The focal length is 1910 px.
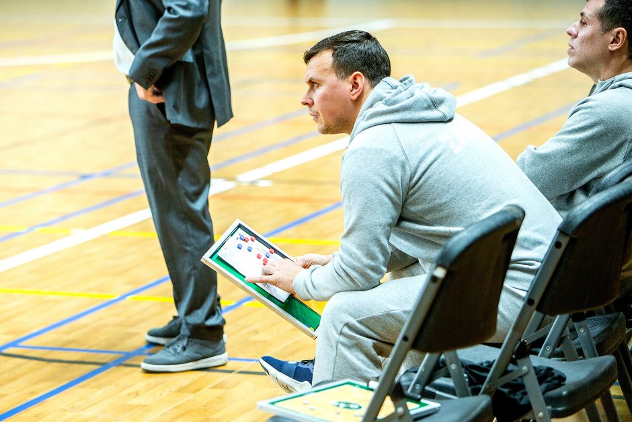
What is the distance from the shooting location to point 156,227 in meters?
7.50

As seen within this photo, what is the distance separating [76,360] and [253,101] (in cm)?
1291

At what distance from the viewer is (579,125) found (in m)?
5.98

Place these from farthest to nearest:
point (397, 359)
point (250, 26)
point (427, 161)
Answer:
point (250, 26), point (427, 161), point (397, 359)

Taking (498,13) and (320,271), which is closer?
(320,271)

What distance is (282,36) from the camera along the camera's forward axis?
105ft

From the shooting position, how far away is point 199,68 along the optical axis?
7.41m

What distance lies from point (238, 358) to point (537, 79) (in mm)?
14973

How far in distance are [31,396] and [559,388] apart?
2.97 m

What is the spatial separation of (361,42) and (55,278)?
476 centimetres

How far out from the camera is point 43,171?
14.7 metres

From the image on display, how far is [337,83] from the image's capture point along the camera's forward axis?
5.37 meters

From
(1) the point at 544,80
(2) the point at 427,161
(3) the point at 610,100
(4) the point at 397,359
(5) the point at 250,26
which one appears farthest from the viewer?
(5) the point at 250,26

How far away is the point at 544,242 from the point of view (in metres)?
5.18

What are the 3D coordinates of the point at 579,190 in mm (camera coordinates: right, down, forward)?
(850, -65, 6156)

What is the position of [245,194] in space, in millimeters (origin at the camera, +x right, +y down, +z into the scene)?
(-491, -116, 13219)

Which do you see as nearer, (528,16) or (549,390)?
(549,390)

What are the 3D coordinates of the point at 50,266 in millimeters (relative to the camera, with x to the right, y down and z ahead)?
(-1423, 295, 10227)

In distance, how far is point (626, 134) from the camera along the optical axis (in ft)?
19.5

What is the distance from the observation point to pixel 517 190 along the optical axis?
5.14 meters

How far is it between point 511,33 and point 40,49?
7.60m

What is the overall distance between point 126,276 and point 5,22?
2872 centimetres
